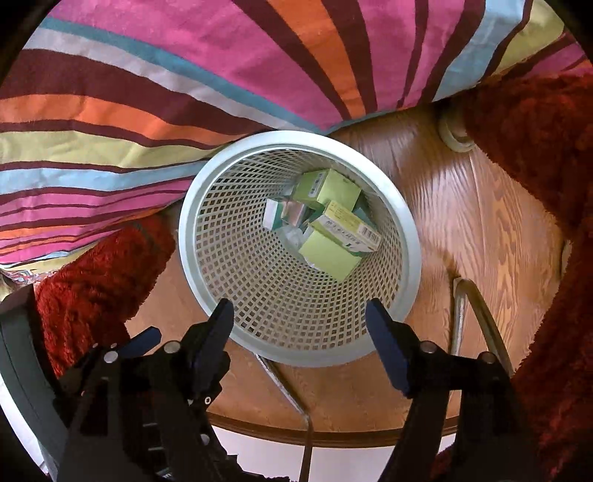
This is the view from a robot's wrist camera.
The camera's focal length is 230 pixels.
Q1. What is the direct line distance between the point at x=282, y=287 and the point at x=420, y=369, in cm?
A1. Close to 30.3 cm.

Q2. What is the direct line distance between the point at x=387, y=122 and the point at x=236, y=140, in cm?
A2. Close to 28.2 cm.

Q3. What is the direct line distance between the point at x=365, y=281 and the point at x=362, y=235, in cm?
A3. Close to 7.1 cm.

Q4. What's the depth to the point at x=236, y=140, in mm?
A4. Depth: 173 mm.

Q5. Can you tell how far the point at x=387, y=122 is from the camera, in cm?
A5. 32.9 cm from the camera.

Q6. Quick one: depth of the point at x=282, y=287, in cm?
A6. 35.5 cm or so.

